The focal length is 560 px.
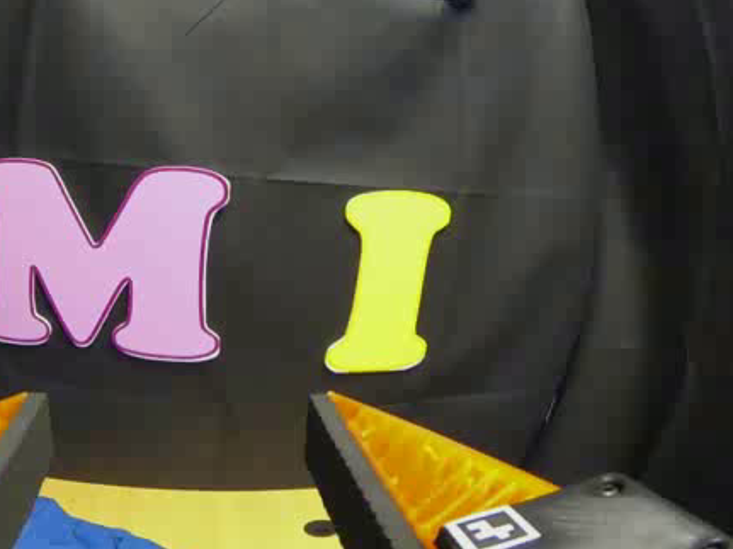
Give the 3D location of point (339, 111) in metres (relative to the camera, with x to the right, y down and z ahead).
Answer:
(-0.032, -0.257, 0.739)

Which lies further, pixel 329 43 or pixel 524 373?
pixel 524 373

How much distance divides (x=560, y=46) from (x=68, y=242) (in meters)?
0.89

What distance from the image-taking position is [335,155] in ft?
2.46

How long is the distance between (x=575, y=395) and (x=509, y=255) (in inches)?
13.35

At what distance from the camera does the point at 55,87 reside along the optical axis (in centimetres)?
60.4

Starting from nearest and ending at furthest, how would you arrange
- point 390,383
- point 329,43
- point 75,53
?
point 75,53 → point 329,43 → point 390,383

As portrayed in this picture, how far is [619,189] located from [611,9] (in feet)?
1.21

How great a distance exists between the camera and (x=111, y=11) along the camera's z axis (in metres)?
0.60

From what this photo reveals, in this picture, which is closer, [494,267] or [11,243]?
[11,243]

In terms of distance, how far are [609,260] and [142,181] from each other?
78.7 cm

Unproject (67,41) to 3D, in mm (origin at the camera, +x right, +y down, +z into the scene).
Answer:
(-395, -355, 591)

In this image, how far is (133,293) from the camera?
0.70 metres

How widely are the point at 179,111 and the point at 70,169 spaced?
0.18 m

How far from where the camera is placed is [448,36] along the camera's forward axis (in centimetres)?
77.8

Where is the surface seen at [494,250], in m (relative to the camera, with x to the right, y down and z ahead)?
(0.205, -0.034, 0.862)

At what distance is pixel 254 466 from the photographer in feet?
2.77

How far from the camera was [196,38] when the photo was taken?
653 millimetres

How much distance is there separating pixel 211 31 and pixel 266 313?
0.46 m

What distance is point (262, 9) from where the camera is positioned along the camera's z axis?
2.220 ft

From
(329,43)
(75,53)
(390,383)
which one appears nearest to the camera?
(75,53)

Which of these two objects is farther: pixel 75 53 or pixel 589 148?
pixel 589 148

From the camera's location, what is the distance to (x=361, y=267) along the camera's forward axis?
792 mm
